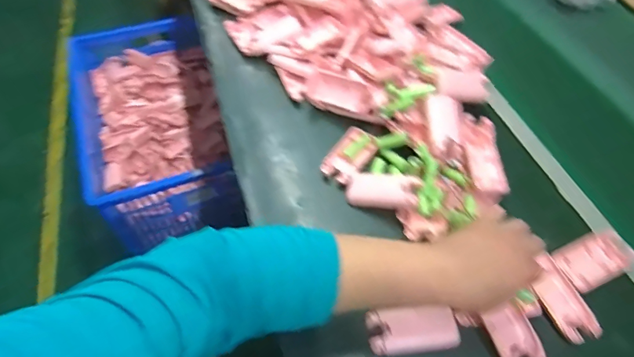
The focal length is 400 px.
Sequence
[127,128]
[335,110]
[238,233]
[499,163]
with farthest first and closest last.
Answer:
[127,128] → [335,110] → [499,163] → [238,233]

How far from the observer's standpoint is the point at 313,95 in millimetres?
628

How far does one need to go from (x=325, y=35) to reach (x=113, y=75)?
98.4 cm

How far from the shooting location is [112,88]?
132.5 cm

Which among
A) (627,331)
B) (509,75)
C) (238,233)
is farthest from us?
(509,75)

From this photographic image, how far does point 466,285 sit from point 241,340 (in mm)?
208

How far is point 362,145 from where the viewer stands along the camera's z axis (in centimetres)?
57.5

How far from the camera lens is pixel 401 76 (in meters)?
0.592

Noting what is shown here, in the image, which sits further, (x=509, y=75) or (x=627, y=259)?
(x=509, y=75)

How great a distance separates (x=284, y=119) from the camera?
2.030 feet

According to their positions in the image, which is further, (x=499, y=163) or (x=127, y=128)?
(x=127, y=128)

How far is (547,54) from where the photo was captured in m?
0.907

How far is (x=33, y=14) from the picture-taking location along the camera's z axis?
201.3cm

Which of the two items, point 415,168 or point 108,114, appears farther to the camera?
point 108,114

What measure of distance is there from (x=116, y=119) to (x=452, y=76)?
1.060m

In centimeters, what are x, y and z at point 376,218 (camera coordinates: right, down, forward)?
(7.8, 5.2, 52.5)

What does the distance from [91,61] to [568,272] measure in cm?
144.4

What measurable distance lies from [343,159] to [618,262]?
0.357m

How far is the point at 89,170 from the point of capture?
1031 mm

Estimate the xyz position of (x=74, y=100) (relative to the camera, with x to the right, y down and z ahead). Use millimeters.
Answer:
(-853, -274, 1414)

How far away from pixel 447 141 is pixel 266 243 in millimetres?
298

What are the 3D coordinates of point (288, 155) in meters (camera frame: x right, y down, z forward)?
(-0.041, -0.034, 0.579)

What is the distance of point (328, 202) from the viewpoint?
21.69 inches
